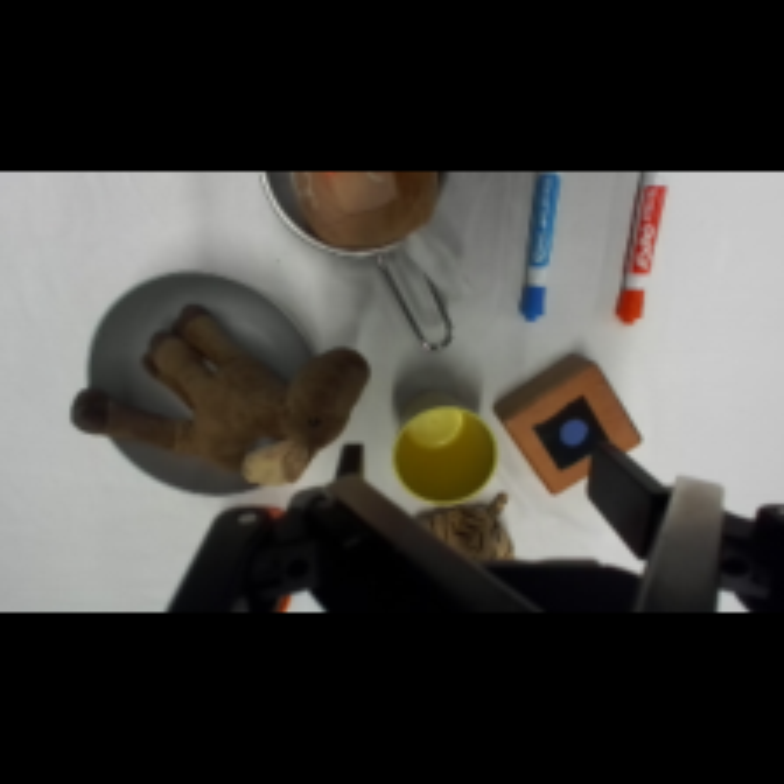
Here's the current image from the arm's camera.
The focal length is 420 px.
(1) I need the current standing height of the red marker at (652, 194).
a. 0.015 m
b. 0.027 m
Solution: a. 0.015 m
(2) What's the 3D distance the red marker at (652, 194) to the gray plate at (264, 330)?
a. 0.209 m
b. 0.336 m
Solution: b. 0.336 m
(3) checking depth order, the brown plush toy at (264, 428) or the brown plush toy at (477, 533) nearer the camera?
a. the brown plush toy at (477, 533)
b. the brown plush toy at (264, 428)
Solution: b. the brown plush toy at (264, 428)
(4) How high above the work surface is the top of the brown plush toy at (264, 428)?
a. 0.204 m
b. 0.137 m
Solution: b. 0.137 m
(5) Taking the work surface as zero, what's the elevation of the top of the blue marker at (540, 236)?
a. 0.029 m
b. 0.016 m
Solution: b. 0.016 m
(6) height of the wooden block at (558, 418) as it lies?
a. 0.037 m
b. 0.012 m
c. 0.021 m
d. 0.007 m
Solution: a. 0.037 m
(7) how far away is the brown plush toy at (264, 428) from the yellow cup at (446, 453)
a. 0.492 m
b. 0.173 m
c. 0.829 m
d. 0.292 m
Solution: b. 0.173 m
